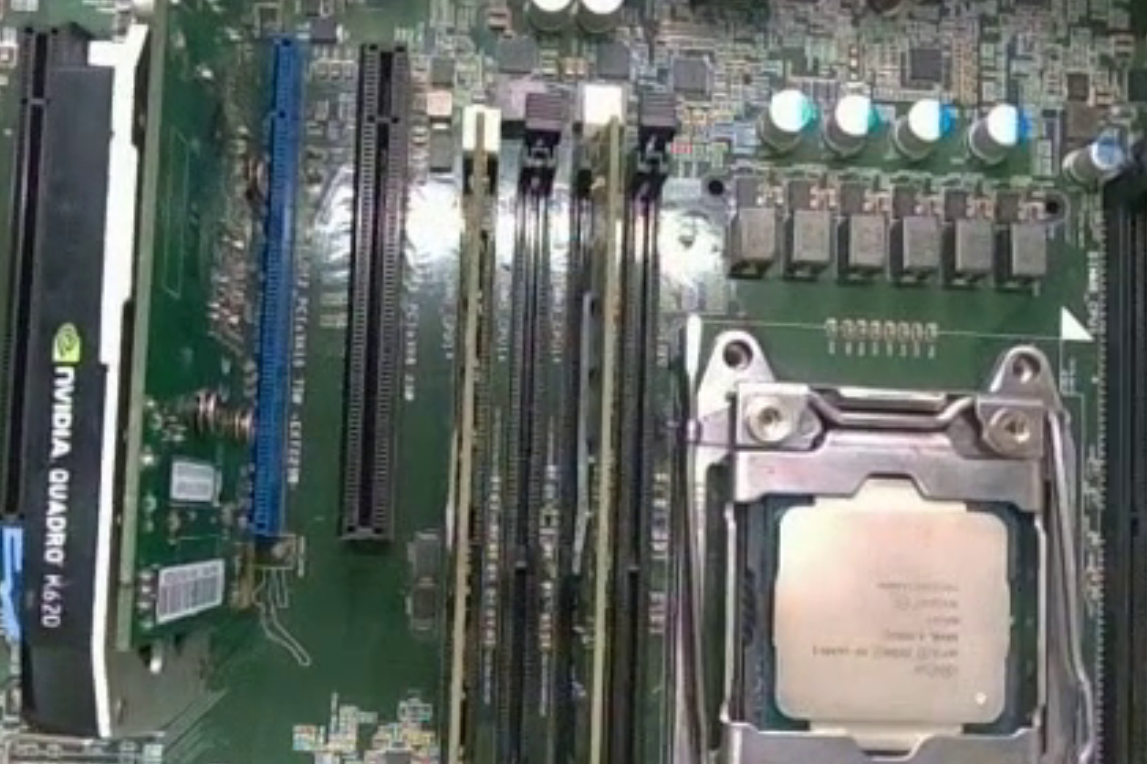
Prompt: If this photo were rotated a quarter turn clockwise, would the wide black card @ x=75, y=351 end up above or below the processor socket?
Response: above

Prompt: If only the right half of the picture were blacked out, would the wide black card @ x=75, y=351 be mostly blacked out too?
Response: no

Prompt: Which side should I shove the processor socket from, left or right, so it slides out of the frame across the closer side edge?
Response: left

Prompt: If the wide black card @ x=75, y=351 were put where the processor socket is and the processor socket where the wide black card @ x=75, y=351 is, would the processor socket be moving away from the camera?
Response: no

